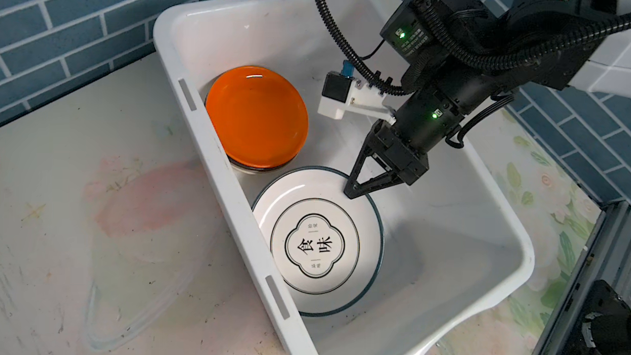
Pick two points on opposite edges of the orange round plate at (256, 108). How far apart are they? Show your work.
Real size ≈ 14.7 cm
Edges: (237, 68), (282, 165)
Size in the image = √((282 - 237)² + (165 - 68)²) = 107 px
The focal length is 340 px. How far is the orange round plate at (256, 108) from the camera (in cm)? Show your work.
Distance = focal length · real size / size in the image = 340 · 14.7 / 107 = 46.7 cm
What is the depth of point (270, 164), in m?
0.48
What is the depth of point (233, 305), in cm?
43.6
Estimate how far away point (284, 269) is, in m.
0.46
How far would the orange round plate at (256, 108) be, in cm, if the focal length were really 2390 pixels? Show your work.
Distance = focal length · real size / size in the image = 2390 · 14.7 / 107 = 328.3 cm
